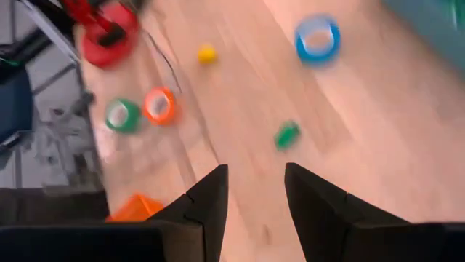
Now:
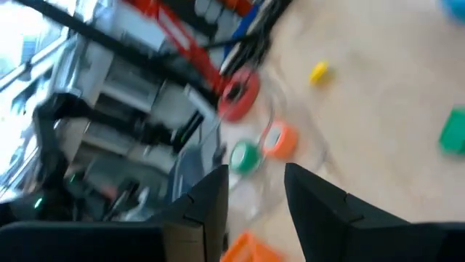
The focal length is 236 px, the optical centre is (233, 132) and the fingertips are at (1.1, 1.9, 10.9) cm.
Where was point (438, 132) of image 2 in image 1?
[274, 134]
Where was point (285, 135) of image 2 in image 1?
[171, 106]
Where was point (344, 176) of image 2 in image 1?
[217, 152]
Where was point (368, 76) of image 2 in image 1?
[243, 75]
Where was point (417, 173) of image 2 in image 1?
[260, 157]
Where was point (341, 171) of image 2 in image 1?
[215, 147]
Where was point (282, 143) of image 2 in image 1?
[168, 115]
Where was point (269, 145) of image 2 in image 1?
[153, 111]
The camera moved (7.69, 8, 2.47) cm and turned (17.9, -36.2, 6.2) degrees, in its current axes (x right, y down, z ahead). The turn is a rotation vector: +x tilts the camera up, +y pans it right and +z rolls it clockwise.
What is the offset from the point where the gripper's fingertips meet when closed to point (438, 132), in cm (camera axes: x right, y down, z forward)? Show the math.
Match in image 1: (274, 134)
Lens distortion: small
With the camera's turn undone = (274, 134) rotated by (-17.9, 36.2, -6.2) degrees = (495, 213)
Parallax in y = 213 - 132 = 81 px
Pixels from centre = 213 - 132 = 81 px
Depth = (focal length · move down - pixels from centre · move ahead) / parallax = (236 · 8 - 81 · 2.47) / 81 = (1888 - 200.07) / 81 = 1687.93 / 81 = 20.8 cm
Right of the camera ≈ 18.3 cm
Down from the camera ≈ 0.0 cm
Offset = (right, down, depth) - fingertips = (18.3, 0.0, 20.8) - (1.1, 1.9, 10.9) = (17.2, -1.9, 9.9) cm
Would closing now pinch that exact spot? no
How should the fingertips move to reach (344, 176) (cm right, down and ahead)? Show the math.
Match in image 1: (217, 152)
Lens distortion: small
With the camera's turn undone = (217, 152) rotated by (-17.9, 36.2, -6.2) degrees = (398, 238)
Parallax in y = 238 - 176 = 62 px
Pixels from centre = 238 - 132 = 106 px
Depth = (focal length · move down - pixels from centre · move ahead) / parallax = (236 · 8 - 106 · 2.47) / 62 = (1888 - 261.82) / 62 = 1626.18 / 62 = 26.2 cm
Right of the camera = (x - centre x) · depth / focal length = (344 - 233) · 26.2 / 236 = 12.3 cm
Down from the camera = (y - centre y) · depth / focal length = (176 - 132) · 26.2 / 236 = 4.9 cm
Offset = (right, down, depth) - fingertips = (12.3, 4.9, 26.2) - (1.1, 1.9, 10.9) = (11.2, 3.0, 15.3) cm
Would closing now pinch that exact spot? no
